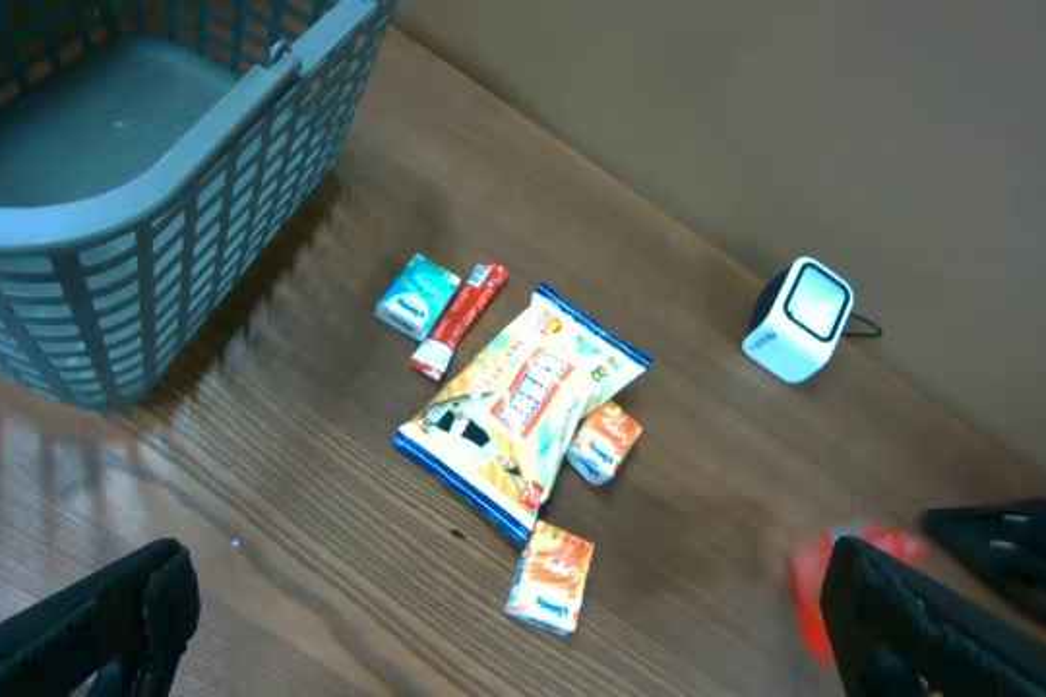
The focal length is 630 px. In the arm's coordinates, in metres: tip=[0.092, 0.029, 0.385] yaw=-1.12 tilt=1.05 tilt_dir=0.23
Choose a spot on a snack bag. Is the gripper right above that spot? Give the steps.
Snack bag: pixel (491, 434)
Going straight down, the gripper lands at: (284, 690)
Error right in the picture ≈ 0.131 m
Error up in the picture ≈ 0.198 m
Picture right, in the arm's axes = (cos(yaw), sin(yaw)) = (cos(-1.12), sin(-1.12)) = (0.436, -0.900)
Picture up, in the arm's axes = (-sin(yaw), cos(yaw)) = (0.900, 0.436)
Move = error right × picture right + error up × picture up = 0.131 × (0.436, -0.900) + 0.198 × (0.900, 0.436) = (0.235, -0.032) m
New position = tip + move = (0.092, 0.029) + (0.235, -0.032) = (0.327, -0.003) m
Length of the move = √(0.235² + (-0.032)²) = 0.237 m
Lined up (within 0.02 m)? 0.237 ≥ 0.02, so no
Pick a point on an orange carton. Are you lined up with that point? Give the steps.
Orange carton: pixel (554, 564)
Going straight down, the gripper lands at: (284, 690)
Error right in the picture ≈ 0.188 m
Error up in the picture ≈ 0.094 m
Picture right, in the arm's axes = (cos(yaw), sin(yaw)) = (cos(-1.12), sin(-1.12)) = (0.436, -0.900)
Picture up, in the arm's axes = (-sin(yaw), cos(yaw)) = (0.900, 0.436)
Move = error right × picture right + error up × picture up = 0.188 × (0.436, -0.900) + 0.094 × (0.900, 0.436) = (0.167, -0.128) m
New position = tip + move = (0.092, 0.029) + (0.167, -0.128) = (0.259, -0.099) m
Length of the move = √(0.167² + (-0.128)²) = 0.210 m
Lined up (within 0.02 m)? 0.210 ≥ 0.02, so no
